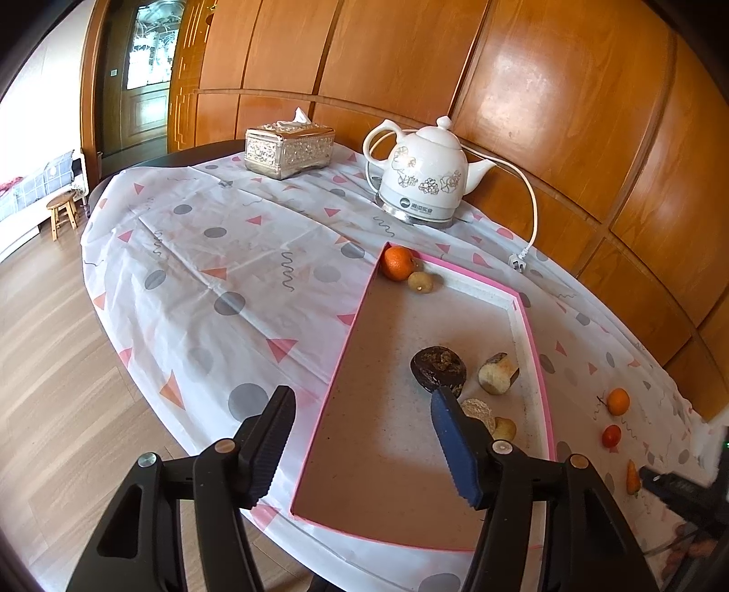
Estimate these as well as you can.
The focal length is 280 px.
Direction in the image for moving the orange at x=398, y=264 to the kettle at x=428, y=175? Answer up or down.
Up.
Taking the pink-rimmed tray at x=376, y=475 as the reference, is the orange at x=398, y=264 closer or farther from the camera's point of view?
Farther.
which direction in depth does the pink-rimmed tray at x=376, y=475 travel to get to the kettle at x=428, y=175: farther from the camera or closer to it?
Farther.
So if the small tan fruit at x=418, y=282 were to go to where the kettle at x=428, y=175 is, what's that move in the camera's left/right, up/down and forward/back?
Right: 4.4 cm, up: 18.5 cm, forward: 9.7 cm.
